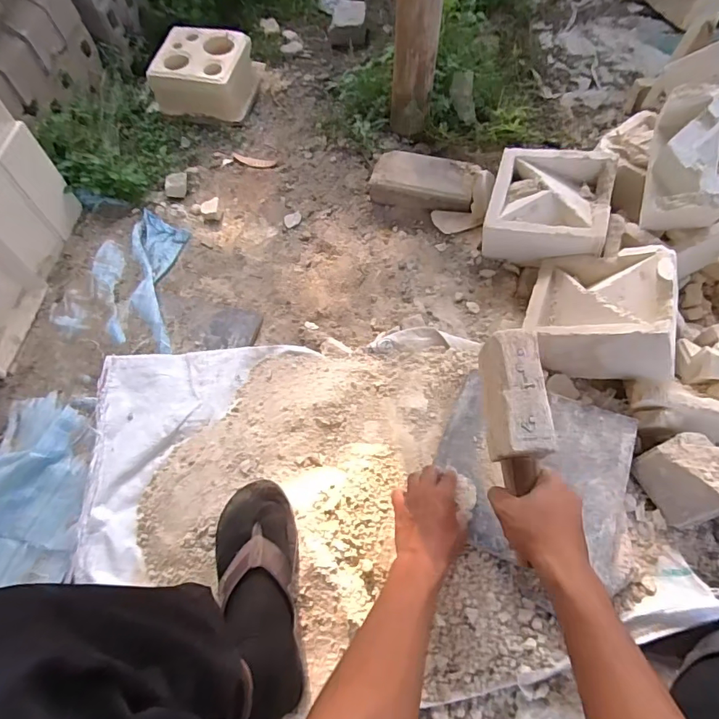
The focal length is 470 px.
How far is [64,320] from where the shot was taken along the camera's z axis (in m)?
0.883

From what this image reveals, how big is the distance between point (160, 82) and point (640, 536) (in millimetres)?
1363

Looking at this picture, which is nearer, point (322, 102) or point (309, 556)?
point (309, 556)

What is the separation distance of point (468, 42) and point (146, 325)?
0.915 meters

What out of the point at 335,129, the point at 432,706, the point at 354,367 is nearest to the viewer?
the point at 432,706

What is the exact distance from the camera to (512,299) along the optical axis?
0.850 metres

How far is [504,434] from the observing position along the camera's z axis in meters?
0.500

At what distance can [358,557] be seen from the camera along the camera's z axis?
0.614 m

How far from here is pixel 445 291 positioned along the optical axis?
2.857 feet

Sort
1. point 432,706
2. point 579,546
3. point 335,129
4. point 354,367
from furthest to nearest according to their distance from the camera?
point 335,129
point 354,367
point 432,706
point 579,546

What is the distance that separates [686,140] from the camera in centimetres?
72.8

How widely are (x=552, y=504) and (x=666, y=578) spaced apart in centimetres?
28.9

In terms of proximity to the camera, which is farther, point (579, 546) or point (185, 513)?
point (185, 513)

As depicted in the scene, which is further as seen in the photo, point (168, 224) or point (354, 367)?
point (168, 224)

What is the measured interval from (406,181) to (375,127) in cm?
24.6

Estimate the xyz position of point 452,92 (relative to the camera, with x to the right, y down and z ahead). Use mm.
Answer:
(209, -603, 1058)

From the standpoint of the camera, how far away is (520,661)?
0.568 metres

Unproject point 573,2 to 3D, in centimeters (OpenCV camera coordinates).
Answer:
(60.4, -100.8, 132.3)

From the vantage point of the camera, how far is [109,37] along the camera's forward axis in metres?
1.172

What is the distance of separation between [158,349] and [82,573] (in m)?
0.362

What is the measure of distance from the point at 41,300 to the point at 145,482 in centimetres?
44.7

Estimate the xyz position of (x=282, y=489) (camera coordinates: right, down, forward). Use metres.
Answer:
(-0.105, 0.177, 0.640)

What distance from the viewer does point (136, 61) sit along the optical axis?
4.110ft
